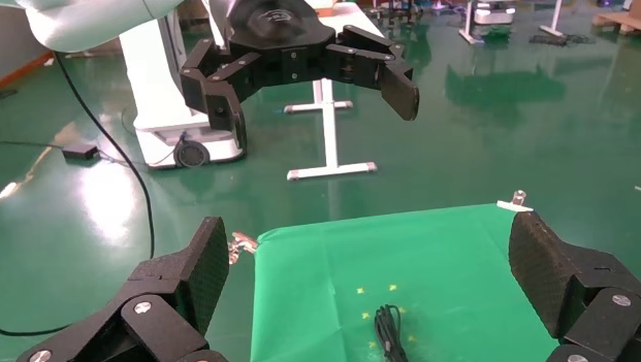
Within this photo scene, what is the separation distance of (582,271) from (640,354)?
23mm

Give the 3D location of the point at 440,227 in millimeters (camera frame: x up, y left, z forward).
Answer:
(-101, -260, 963)

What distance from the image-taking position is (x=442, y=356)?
2.205ft

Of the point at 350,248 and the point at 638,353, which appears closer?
the point at 638,353

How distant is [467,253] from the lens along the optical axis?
2.891 feet

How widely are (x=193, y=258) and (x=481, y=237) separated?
0.891 m

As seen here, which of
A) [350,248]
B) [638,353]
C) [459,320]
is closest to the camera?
[638,353]

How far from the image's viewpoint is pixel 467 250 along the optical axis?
0.890m

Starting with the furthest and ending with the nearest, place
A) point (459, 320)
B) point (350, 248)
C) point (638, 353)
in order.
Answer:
point (350, 248) → point (459, 320) → point (638, 353)

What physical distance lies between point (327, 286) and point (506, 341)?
0.316 meters

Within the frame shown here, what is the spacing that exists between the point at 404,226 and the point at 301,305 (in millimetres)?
311

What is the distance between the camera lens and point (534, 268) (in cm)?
12.7

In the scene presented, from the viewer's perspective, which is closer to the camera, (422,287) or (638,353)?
(638,353)

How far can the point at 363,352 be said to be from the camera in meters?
0.686

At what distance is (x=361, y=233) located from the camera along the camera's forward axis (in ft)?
3.122

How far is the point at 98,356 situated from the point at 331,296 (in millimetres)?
723

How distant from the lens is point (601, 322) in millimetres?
87

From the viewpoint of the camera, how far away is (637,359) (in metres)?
0.091

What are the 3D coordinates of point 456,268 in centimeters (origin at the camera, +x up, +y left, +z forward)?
(-16.8, -26.2, 84.5)

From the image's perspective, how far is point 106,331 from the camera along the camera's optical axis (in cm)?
9.7

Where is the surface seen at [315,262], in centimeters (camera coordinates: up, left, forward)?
(-16.0, 0.9, 87.6)

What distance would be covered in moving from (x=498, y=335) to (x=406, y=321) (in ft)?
0.486
